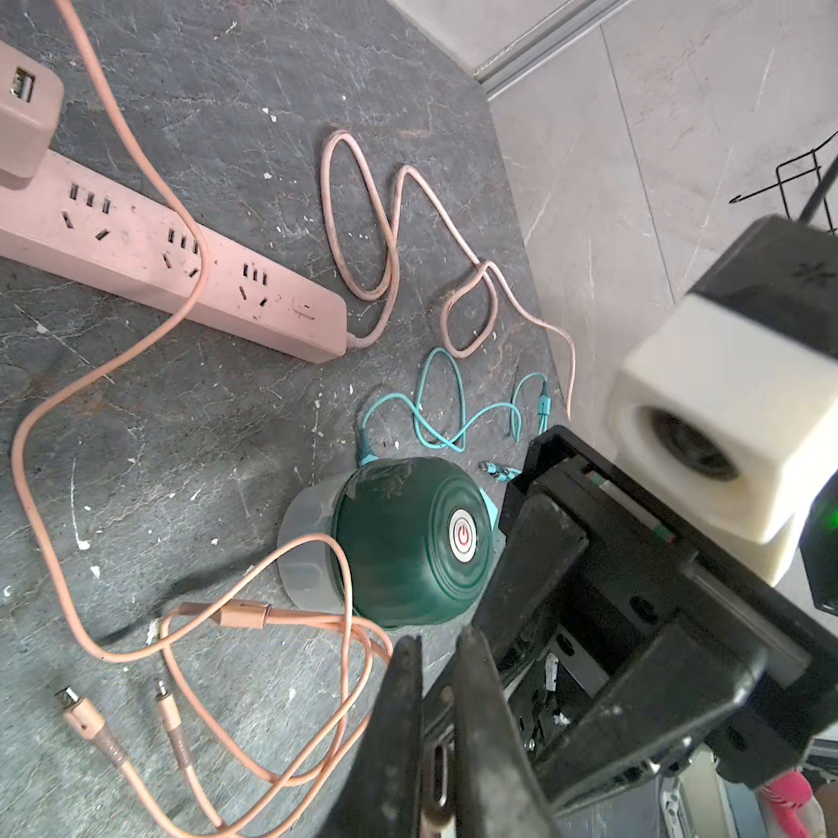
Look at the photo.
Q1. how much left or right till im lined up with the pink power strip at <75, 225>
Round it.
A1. left: 16 cm

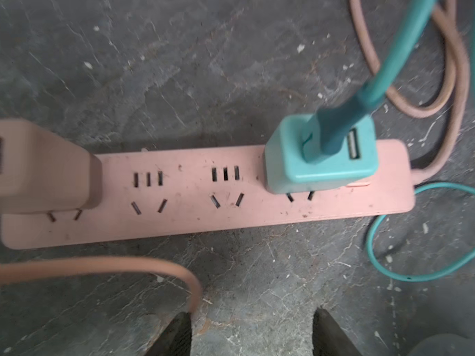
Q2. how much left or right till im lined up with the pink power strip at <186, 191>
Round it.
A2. left: 4 cm

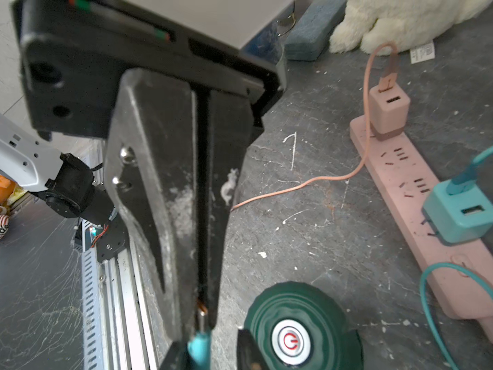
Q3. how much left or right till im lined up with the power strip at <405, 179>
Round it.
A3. right: 20 cm

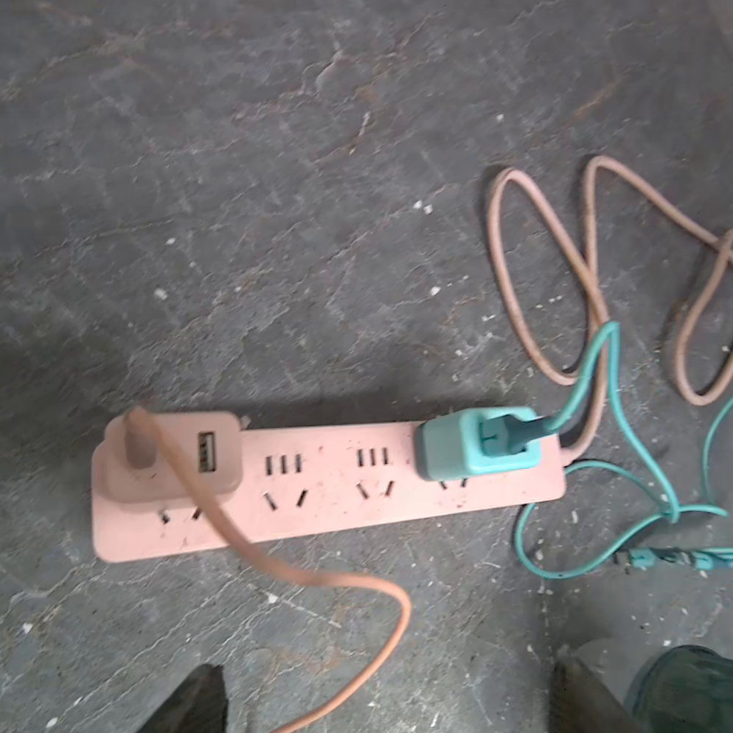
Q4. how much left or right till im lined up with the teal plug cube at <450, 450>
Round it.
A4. right: 3 cm

